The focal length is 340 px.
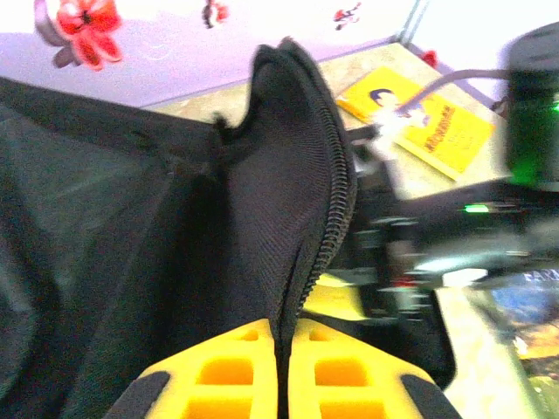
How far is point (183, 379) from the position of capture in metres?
0.062

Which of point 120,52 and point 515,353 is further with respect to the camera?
point 120,52

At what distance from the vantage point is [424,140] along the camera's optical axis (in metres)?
0.492

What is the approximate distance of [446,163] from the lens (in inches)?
18.47

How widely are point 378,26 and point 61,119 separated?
23.49 inches

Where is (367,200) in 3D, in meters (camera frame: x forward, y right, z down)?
(0.189, 0.048, -0.005)

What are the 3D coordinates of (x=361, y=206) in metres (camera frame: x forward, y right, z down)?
(0.188, 0.045, -0.002)

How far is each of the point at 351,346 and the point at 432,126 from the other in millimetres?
513

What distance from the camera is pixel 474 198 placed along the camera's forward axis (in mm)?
188

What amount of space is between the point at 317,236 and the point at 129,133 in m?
0.281

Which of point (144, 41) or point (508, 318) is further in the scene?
point (144, 41)

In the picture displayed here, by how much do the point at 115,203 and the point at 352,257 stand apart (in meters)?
0.200

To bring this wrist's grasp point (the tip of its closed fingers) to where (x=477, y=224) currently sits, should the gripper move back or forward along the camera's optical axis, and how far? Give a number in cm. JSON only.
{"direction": "forward", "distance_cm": 8.5}

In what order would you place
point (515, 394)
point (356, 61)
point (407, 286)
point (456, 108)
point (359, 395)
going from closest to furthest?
point (359, 395), point (407, 286), point (515, 394), point (456, 108), point (356, 61)

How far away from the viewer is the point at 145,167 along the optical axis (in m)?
0.298

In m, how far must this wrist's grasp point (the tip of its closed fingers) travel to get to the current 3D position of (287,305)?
0.015

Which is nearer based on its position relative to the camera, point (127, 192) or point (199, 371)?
point (199, 371)

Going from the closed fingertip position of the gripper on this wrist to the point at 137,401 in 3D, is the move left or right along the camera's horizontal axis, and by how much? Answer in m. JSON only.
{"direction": "left", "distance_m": 0.024}

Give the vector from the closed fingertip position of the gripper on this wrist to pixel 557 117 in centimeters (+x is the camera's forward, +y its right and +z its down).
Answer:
(4.3, 11.2, -6.7)

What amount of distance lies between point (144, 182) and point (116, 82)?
8.29 inches

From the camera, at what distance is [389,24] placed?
678 mm

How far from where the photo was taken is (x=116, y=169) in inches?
11.52

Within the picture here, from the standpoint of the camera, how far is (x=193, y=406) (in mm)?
58

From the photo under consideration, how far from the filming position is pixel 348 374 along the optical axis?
72 millimetres

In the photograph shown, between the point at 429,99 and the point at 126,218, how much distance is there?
1.626 feet

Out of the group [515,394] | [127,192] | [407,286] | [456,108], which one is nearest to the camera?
[407,286]

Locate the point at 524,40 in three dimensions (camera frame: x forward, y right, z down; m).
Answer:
(0.155, 0.112, -0.077)
